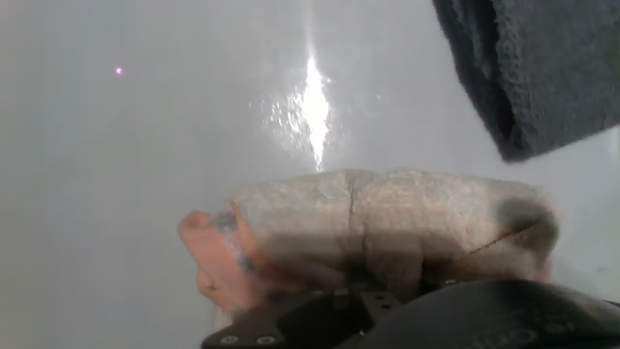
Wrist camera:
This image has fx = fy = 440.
Question: Order the spot at pixel x=565, y=89 and the spot at pixel x=303, y=277 by distance to the camera: which is closest?
1. the spot at pixel x=303, y=277
2. the spot at pixel x=565, y=89
Answer: 1

